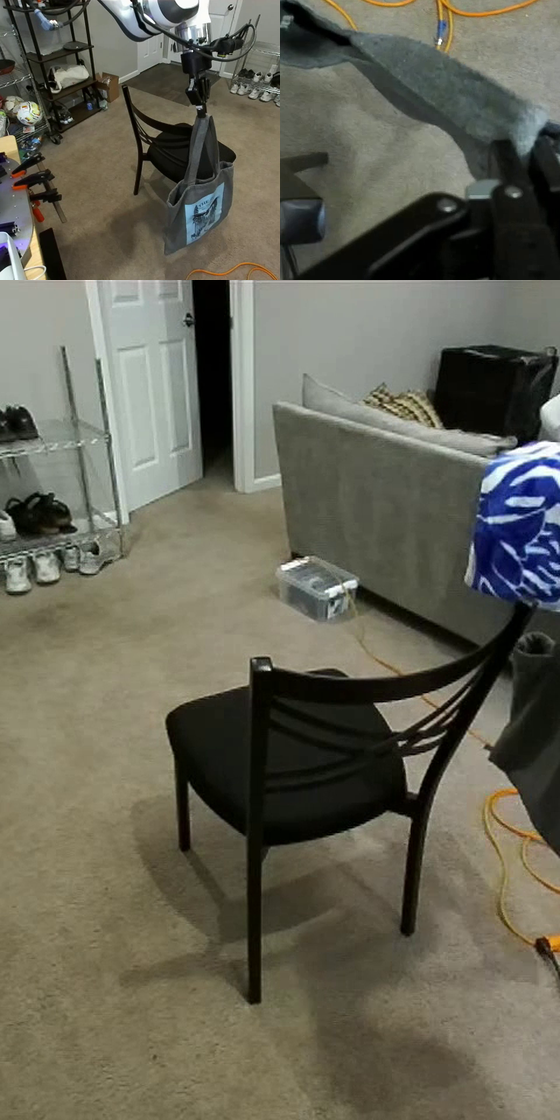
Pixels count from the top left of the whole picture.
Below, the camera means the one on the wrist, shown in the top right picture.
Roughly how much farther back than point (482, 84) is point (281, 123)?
Around 3.5 ft deeper.
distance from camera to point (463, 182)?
4.2 ft or so.
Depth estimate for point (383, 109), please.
Roughly 4.2 ft.
